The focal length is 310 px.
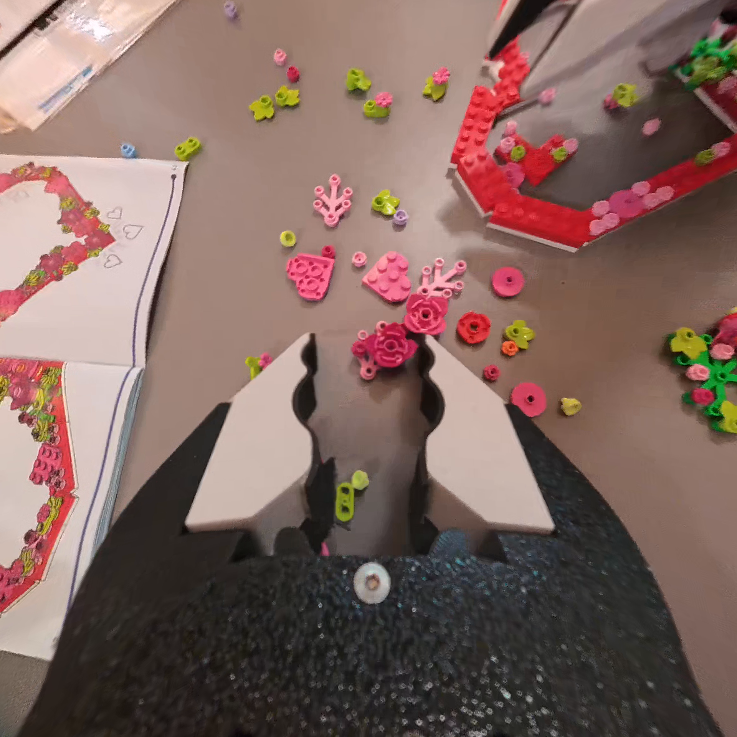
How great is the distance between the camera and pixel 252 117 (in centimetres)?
18.9

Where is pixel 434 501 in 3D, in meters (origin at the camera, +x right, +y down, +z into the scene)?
(0.015, 0.030, 0.070)

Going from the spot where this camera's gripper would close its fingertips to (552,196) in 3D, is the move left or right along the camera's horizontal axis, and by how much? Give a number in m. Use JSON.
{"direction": "right", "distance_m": 0.102}

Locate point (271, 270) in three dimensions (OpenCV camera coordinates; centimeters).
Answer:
(-5.2, -5.3, 16.8)

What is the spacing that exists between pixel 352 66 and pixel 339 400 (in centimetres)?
21.0

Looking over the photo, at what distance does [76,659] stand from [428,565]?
2.10 inches

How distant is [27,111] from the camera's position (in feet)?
0.633

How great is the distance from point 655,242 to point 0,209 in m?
0.361

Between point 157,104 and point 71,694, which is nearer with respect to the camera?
point 71,694

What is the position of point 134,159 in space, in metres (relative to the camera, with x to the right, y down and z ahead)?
(-0.139, -0.124, 0.184)

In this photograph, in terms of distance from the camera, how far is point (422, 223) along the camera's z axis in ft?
0.561

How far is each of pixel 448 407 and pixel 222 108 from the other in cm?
22.9

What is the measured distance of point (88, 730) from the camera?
0.037m

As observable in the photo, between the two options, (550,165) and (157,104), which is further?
(157,104)

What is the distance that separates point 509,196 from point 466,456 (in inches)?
5.86

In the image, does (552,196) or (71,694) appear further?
(552,196)

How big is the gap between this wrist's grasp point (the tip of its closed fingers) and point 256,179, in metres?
0.118

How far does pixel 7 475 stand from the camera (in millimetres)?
145

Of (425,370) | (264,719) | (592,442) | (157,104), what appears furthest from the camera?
(157,104)

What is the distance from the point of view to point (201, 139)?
0.186 m

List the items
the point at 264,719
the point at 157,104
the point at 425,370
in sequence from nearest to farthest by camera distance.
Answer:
1. the point at 264,719
2. the point at 425,370
3. the point at 157,104

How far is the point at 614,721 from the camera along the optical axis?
0.123 feet

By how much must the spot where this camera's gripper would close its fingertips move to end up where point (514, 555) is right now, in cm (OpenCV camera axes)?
(2.7, 5.0, -9.5)

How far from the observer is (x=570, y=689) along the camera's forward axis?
1.57 inches

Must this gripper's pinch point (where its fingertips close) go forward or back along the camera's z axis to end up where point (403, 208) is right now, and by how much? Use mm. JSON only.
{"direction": "forward", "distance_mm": 21}

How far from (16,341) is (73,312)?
3.3 cm

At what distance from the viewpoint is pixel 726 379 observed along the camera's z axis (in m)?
0.144
